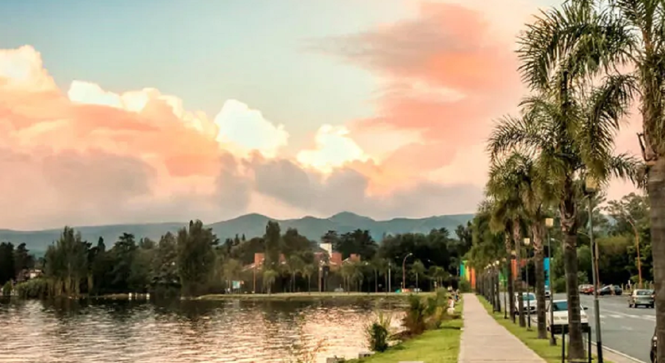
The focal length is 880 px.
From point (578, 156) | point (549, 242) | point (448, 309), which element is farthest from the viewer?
point (448, 309)

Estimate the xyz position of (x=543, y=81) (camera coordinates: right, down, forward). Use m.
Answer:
(4.32, -2.04, 18.14)

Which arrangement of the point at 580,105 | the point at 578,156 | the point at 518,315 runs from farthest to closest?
the point at 518,315
the point at 578,156
the point at 580,105

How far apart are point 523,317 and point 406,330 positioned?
5933 mm

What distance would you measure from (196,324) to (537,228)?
142 feet

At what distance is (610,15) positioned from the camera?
16722mm

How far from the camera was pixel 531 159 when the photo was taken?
1359 inches

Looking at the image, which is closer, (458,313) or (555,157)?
(555,157)

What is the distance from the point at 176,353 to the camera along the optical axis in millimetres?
46697

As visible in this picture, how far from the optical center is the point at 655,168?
15824 mm

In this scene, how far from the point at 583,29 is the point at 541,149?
9049 mm

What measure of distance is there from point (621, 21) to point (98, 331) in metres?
58.6

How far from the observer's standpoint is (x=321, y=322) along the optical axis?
76.0m

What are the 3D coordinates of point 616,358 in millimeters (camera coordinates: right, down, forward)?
(8407, 5233, 26290)

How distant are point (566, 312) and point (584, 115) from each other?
24.1 metres

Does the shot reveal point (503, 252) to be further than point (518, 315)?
Yes

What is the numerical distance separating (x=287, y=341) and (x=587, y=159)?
36340mm

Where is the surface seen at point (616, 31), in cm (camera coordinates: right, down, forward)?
(534, -282, 1668)

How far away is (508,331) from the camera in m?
39.7

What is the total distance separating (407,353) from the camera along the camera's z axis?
3059 centimetres

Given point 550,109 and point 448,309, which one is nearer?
point 550,109

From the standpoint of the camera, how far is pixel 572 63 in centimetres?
1689

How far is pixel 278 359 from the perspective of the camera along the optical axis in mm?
40536
